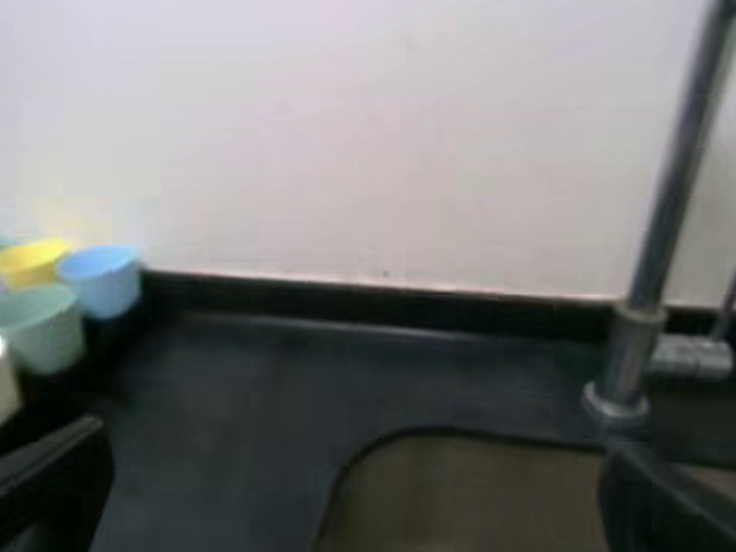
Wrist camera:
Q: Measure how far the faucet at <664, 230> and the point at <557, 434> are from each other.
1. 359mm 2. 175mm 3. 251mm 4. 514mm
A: 2
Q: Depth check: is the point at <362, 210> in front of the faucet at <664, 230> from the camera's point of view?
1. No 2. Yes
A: 1
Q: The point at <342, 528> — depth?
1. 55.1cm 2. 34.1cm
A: 2
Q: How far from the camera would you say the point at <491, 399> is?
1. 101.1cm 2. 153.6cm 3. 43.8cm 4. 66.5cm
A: 3
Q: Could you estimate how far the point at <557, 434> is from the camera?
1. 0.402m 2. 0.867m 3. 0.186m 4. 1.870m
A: 1
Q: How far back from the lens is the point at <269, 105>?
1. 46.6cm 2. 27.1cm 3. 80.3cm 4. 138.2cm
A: 1
